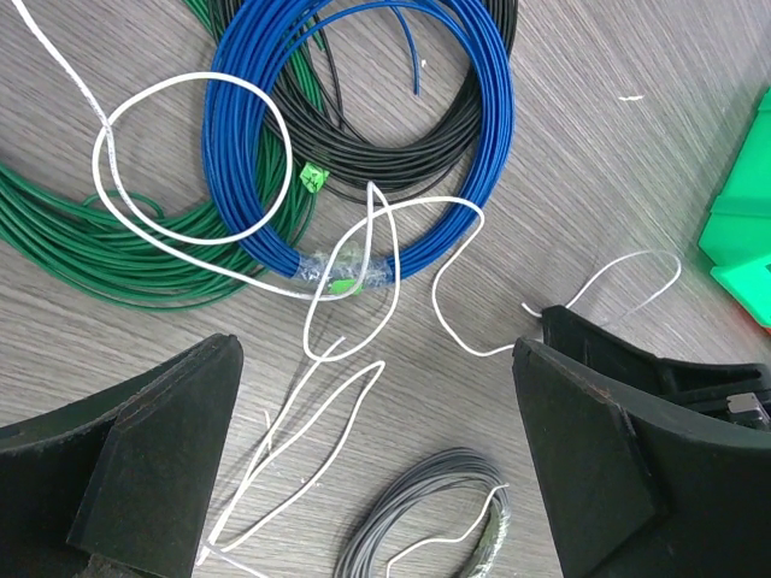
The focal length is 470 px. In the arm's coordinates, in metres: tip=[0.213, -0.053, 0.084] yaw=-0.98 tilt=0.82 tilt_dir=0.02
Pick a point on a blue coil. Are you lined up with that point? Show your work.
Blue coil: pixel (255, 48)
Spot straight below the gripper: (300, 306)
Gap right in the image ≈ -0.018 m
Gap up in the image ≈ 0.097 m
Image right, in the arm's axes = (cos(yaw), sin(yaw)) = (cos(-0.98), sin(-0.98)) = (0.557, -0.830)
Image up, in the arm's axes = (-sin(yaw), cos(yaw)) = (0.830, 0.557)
Move = gap right × image right + gap up × image up = -0.018 × (0.557, -0.830) + 0.097 × (0.830, 0.557) = (0.070, 0.069) m
Target = tip + move = (0.213, -0.053) + (0.070, 0.069) = (0.283, 0.016) m
Distance to move = √(0.070² + 0.069²) = 0.098 m
Lined up (within 0.02 m)? 0.098 ≥ 0.02, so no
